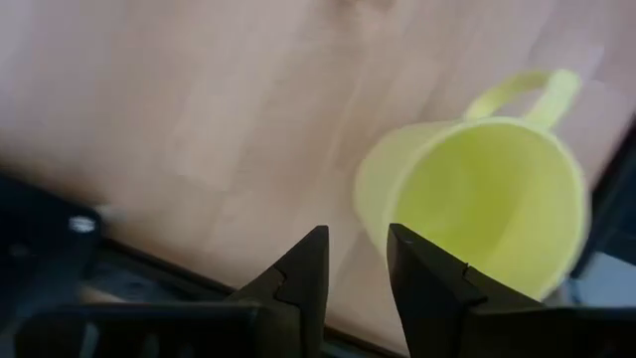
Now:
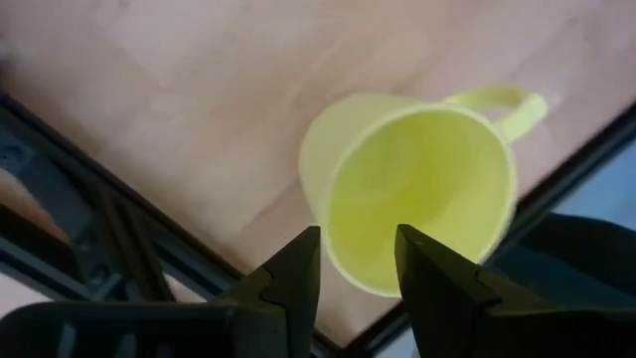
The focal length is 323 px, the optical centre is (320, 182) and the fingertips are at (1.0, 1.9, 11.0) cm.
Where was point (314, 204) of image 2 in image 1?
[379, 246]
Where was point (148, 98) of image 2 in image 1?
[219, 204]
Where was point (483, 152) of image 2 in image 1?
[531, 153]
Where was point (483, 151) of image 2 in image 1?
[530, 152]
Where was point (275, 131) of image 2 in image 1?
[328, 193]
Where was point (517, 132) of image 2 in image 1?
[555, 112]
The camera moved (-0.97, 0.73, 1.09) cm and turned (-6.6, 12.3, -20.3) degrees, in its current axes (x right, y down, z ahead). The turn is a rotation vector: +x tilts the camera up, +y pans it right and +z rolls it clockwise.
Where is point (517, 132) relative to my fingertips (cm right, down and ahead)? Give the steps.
Match in image 1: (555, 112)
Lens distortion: small
With the camera's turn undone = (555, 112) rotated by (6.6, -12.3, 20.3) degrees = (480, 150)
Parallax in x = 480 − 517 = -37 px
Pixels from centre = 480 − 320 = 160 px
Depth = (focal length × move right − pixels from centre × move ahead) / parallax = (323 × (-0.97) − 160 × 1.09) / (-37) = (-313.31 − 174.4) / (-37) = -487.71 / (-37) = 13.2 cm
Right of the camera = (x − centre x) × depth / focal length = (517 − 320) × 13.2 / 323 = 8.1 cm
Down from the camera = (y − centre y) × depth / focal length = (132 − 182) × 13.2 / 323 = -2.0 cm
Offset = (right, down, depth) − fingertips = (8.1, -2.0, 13.2) − (1.0, 1.9, 11.0) = (7.1, -3.9, 2.2) cm
Would closing now pinch that exact spot? no
